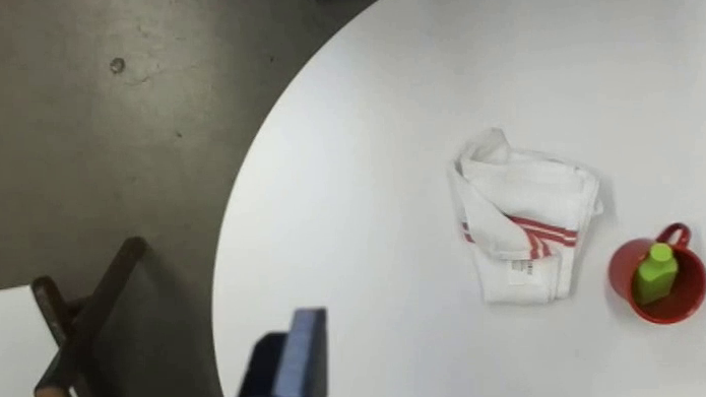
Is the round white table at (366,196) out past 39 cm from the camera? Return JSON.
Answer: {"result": true}
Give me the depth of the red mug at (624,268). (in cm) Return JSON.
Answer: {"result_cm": 85.1}
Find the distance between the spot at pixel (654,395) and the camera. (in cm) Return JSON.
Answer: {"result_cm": 89.9}
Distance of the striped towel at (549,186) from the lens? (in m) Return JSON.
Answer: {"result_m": 0.839}
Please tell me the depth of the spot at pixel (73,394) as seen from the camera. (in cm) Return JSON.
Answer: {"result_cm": 115.1}
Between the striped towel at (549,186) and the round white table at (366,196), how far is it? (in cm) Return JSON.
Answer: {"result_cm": 21.1}
